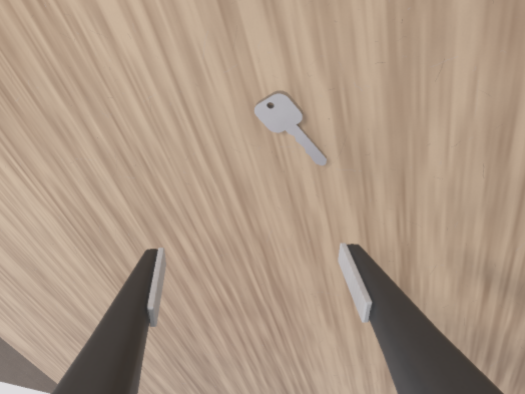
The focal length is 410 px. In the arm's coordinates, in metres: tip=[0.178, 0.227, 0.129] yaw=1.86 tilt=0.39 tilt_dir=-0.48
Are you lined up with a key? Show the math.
Key: pixel (288, 121)
Spot straight below the gripper: (286, 113)
Offset right in the image ≈ 0.001 m
Offset up in the image ≈ -0.006 m
Image right, in the arm's axes = (cos(yaw), sin(yaw)) = (cos(1.86), sin(1.86)) = (-0.285, 0.958)
Image up, in the arm's axes = (-sin(yaw), cos(yaw)) = (-0.958, -0.285)
Move = offset right · image right + offset up · image up = 0.001 · (-0.285, 0.958) + (-0.006) · (-0.958, -0.285) = (0.005, 0.003) m
Target = tip + move = (0.178, 0.227) + (0.005, 0.003) = (0.183, 0.230) m
Length of the move = √(0.005² + 0.003²) = 0.006 m
Lined up (within 0.02 m)? 0.006 < 0.02, so yes
